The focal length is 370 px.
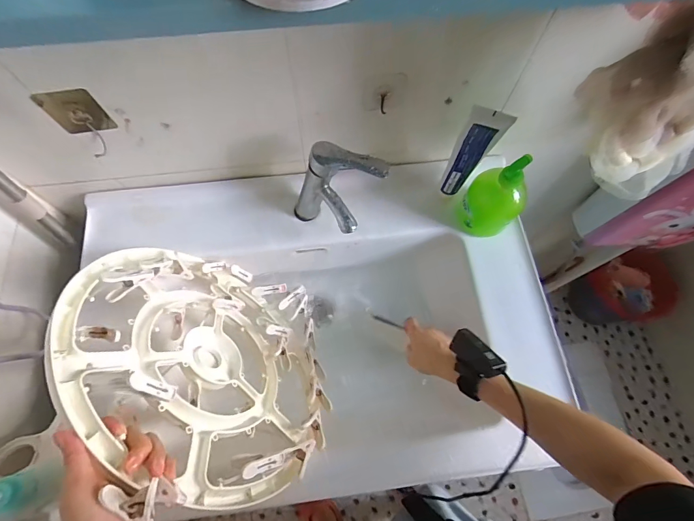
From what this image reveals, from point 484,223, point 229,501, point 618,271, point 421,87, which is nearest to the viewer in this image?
point 229,501

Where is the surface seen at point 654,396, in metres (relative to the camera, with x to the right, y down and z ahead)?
(0.991, 0.438, 1.206)

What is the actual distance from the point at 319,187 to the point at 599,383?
1.28 metres

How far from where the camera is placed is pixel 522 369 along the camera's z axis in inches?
22.84

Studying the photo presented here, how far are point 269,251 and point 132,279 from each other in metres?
0.25

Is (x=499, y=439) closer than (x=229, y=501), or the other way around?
(x=229, y=501)

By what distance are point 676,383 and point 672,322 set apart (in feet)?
0.64

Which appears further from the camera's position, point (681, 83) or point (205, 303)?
point (205, 303)

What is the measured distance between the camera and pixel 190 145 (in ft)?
1.89

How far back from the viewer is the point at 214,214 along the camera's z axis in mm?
668

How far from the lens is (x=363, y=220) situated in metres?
0.65

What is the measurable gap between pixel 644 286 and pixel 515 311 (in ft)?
2.82

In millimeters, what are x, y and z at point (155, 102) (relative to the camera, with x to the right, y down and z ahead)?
(-267, -221, 522)

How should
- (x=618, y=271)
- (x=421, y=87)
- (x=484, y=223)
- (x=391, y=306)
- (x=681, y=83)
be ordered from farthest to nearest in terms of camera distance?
(x=618, y=271), (x=391, y=306), (x=484, y=223), (x=421, y=87), (x=681, y=83)

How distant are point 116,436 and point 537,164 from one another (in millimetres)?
939

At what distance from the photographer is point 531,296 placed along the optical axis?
0.58 metres

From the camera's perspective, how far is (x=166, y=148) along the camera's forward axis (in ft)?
1.88

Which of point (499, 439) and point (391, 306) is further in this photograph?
point (391, 306)

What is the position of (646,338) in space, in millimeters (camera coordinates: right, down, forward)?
(1002, 261, 1251)

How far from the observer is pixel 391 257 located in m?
0.66

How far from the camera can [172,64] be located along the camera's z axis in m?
0.49

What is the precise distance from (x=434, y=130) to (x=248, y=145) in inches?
11.17

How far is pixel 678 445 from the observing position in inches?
45.29
